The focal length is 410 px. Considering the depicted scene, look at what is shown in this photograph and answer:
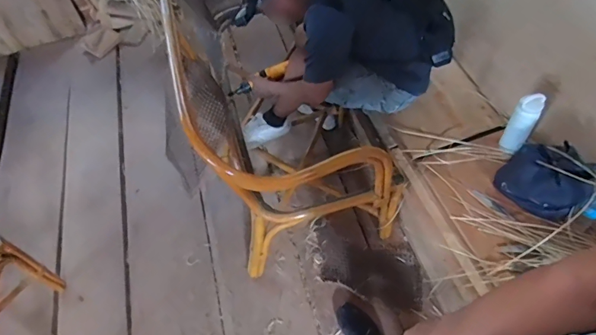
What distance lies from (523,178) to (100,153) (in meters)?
1.725

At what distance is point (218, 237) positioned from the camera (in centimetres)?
152.0

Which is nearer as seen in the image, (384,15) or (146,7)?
(384,15)

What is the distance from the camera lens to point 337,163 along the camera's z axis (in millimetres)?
980

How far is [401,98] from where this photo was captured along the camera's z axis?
129.8cm

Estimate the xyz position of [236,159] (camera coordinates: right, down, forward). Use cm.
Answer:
(-19.7, -2.5, 130.1)

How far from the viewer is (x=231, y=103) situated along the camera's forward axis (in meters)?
1.459

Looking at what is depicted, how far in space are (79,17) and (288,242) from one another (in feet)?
5.764

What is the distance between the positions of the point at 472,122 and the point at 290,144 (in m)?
0.700

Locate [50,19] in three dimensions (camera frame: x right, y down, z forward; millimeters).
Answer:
(-1334, -799, 2187)

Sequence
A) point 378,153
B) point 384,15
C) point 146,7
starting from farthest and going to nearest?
1. point 146,7
2. point 384,15
3. point 378,153

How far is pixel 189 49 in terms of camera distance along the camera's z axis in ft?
4.118

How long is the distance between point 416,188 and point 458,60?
20.21 inches

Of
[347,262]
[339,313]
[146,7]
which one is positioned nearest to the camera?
[339,313]

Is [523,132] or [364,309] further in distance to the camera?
[364,309]

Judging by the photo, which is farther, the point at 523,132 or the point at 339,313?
the point at 339,313

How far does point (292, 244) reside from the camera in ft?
4.923

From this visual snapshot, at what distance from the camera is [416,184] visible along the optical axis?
51.26 inches

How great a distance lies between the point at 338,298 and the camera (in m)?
1.352

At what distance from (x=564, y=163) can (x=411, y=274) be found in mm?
604

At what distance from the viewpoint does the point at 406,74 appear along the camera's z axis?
125.4cm

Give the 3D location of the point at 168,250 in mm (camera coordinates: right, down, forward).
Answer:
(-473, 303, 1505)

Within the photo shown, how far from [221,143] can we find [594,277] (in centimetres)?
113.3
